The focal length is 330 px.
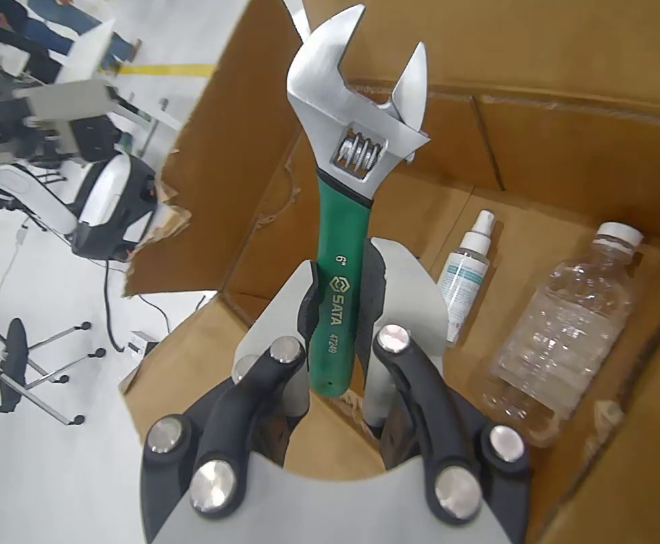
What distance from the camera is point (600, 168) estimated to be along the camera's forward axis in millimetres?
200

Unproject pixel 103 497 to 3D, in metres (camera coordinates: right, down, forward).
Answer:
(-1.227, 1.218, 1.710)

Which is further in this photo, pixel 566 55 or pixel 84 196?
pixel 84 196

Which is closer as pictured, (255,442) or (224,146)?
(255,442)

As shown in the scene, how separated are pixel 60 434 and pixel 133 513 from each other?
3.343 ft

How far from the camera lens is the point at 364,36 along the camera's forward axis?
0.782ft

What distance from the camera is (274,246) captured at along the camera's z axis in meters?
0.34

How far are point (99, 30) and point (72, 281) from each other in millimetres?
1801

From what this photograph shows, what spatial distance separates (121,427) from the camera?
5.854ft

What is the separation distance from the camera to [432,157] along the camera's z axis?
1.110 feet

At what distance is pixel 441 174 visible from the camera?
36.6 cm

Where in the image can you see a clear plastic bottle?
(564,334)

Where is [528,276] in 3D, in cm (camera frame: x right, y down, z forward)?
(18.7, 0.5, 29.8)

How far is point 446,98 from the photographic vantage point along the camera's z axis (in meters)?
0.23

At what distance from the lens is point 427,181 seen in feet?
1.25

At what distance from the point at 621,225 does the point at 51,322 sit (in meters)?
3.35

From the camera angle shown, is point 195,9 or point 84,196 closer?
point 84,196

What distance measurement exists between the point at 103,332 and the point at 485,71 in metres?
2.53

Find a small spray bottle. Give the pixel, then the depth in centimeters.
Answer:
(464,274), 26.9 centimeters

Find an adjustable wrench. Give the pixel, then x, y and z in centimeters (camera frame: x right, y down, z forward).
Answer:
[348,145], at (0.5, -4.2, 10.7)
